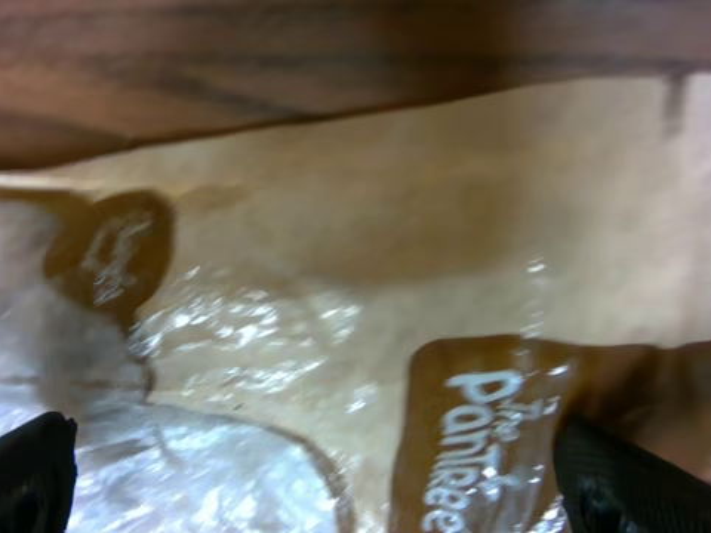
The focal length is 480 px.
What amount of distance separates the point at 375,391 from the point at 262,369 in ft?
0.08

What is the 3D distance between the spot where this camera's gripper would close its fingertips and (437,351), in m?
0.03

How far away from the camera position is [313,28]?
81 millimetres

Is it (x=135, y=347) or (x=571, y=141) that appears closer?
(x=571, y=141)

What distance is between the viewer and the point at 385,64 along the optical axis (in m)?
0.08

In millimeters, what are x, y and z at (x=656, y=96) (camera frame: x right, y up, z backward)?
(47, 27, -78)

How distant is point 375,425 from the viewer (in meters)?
0.11

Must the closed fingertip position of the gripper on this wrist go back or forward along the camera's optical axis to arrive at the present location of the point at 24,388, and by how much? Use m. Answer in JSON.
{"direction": "forward", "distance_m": 0.020}

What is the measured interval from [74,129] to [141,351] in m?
0.05

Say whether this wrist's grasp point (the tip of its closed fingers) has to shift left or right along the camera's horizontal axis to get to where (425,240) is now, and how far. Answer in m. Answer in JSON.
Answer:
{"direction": "right", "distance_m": 0.019}

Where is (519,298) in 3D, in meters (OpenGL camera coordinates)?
(0.031, -0.006, -0.093)

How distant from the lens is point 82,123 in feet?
0.31

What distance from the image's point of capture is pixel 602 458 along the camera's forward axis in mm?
82

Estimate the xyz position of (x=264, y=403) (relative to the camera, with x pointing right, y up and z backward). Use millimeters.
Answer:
(-21, -31, -107)

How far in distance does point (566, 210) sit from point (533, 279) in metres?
0.01

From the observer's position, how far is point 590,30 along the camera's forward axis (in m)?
0.08

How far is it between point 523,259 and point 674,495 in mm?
42

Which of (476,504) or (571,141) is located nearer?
(571,141)

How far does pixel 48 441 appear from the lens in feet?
0.27

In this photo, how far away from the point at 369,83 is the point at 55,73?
6.3 cm

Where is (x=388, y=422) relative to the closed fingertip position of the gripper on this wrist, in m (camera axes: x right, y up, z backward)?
(0.013, 0.000, -0.012)

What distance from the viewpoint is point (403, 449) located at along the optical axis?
0.11 m

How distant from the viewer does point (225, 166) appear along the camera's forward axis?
0.307ft

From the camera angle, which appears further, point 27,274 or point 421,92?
point 27,274
